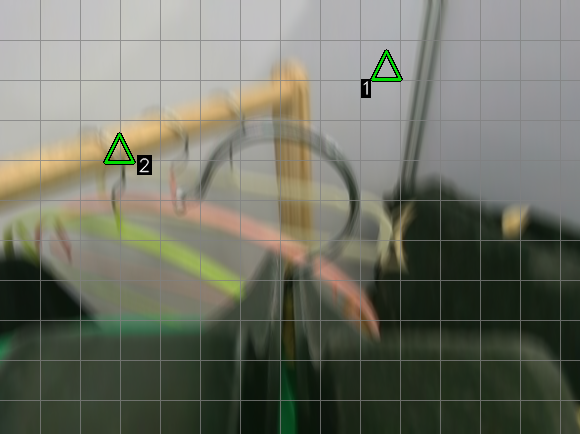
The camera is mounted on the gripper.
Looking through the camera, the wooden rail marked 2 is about 28.8 centimeters away.
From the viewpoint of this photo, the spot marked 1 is 71.0 centimeters away.
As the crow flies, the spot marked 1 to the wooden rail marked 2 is 57.2 centimeters.
